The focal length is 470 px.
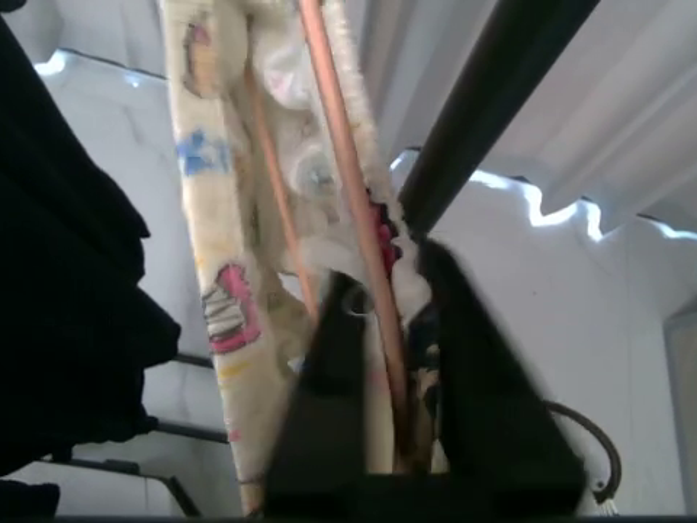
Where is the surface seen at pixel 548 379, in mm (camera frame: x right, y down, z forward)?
(499, 296, 1161)

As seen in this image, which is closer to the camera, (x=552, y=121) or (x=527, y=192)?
(x=552, y=121)

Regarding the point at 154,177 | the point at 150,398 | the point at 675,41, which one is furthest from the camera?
the point at 154,177

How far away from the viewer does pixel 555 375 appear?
3.804ft

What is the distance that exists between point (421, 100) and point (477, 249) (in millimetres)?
410

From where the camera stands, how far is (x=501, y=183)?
132.2 centimetres

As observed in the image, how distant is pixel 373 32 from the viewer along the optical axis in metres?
0.960

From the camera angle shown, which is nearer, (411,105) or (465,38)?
(465,38)

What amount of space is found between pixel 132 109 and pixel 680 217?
60.47 inches

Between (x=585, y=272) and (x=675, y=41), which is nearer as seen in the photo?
(x=675, y=41)

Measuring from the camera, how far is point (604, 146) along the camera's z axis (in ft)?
3.558

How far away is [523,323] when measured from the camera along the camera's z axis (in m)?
1.192

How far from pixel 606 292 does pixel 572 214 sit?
0.237 m

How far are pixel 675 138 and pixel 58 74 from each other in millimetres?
1530

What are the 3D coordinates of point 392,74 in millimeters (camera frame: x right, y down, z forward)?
(98, -410, 1031)

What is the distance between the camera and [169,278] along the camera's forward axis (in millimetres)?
1096

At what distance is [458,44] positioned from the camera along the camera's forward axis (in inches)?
37.05

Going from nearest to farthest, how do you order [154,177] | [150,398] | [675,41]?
[675,41], [150,398], [154,177]

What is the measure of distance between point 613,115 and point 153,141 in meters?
1.106

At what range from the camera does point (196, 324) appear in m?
1.074

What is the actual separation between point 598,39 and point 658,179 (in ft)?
1.449

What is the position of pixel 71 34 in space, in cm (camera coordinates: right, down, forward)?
(-71.4, -58.7, 120.8)

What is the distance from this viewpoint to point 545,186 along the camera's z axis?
129.7 cm
